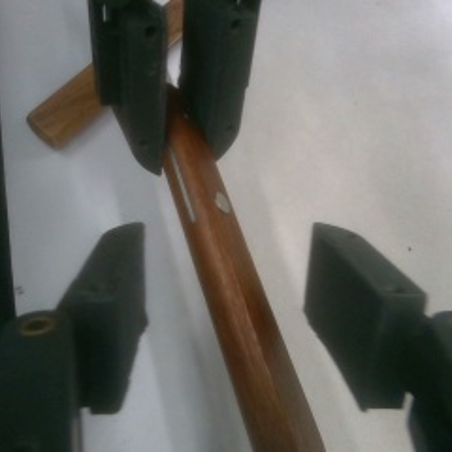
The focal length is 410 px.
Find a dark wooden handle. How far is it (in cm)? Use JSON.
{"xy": [274, 409], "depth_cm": 8.1}
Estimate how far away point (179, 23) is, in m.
0.169
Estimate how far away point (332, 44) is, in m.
0.179
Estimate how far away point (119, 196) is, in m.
0.152
